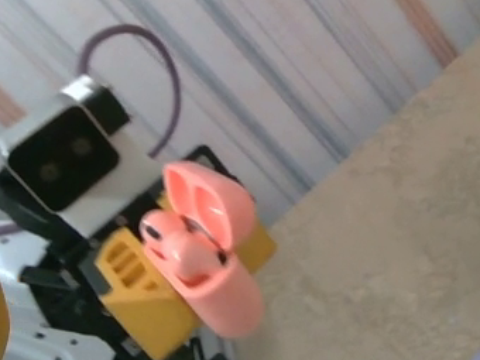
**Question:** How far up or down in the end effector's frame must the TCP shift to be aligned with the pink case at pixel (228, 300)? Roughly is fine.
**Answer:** The up/down move of the end effector in its own frame that lines it up with the pink case at pixel (228, 300) is 6 cm down.

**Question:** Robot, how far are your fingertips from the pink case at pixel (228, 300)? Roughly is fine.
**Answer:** The pink case at pixel (228, 300) is 9 cm away.

